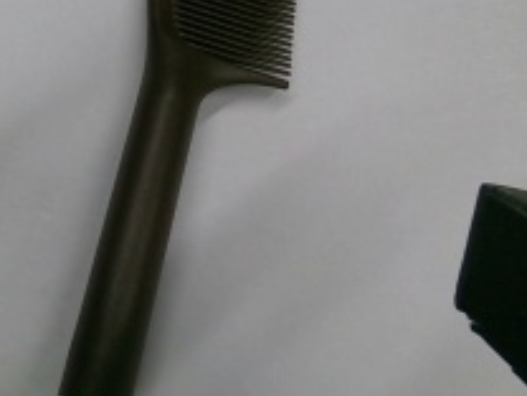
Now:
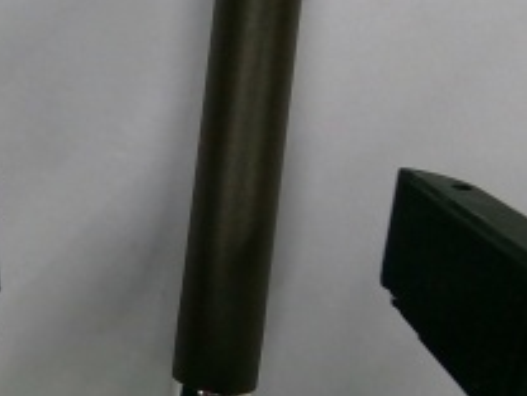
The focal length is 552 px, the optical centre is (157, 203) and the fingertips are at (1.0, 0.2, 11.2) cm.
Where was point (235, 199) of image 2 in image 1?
[131, 246]
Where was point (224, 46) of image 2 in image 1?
[135, 139]
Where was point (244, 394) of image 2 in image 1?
out of view
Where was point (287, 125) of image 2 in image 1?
[177, 201]
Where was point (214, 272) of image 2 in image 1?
[106, 304]
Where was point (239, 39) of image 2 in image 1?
[147, 134]
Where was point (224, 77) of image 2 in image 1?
[133, 159]
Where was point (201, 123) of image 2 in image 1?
[112, 193]
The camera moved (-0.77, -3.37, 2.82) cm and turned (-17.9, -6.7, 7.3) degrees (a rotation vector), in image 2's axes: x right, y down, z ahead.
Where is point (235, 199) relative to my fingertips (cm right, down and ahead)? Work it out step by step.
In image 1: (131, 246)
Lens distortion: small
Without the rotation = (131, 246) rotated by (17.9, 6.7, -7.3) degrees = (191, 70)
Shift in y = 70 - 199 = -129 px
Pixels from centre = 70 - 203 = -133 px
Depth = (focal length * move down - pixels from centre * move ahead) / shift = (552 * (-3.37) - (-133) * 2.82) / (-129) = (-1860.24 - (-375.06)) / (-129) = -1485.18 / (-129) = 11.5 cm
Right of the camera = (x - centre x) * depth / focal length = (235 - 157) * 11.5 / 552 = 1.6 cm
Down from the camera = (y - centre y) * depth / focal length = (199 - 203) * 11.5 / 552 = -0.1 cm
From the fingertips = (right, down, depth) - fingertips = (1.6, -0.1, 11.5) - (1.0, 0.2, 11.2) = (0.6, -0.3, 0.3) cm
Would closing now pinch that exact spot? yes
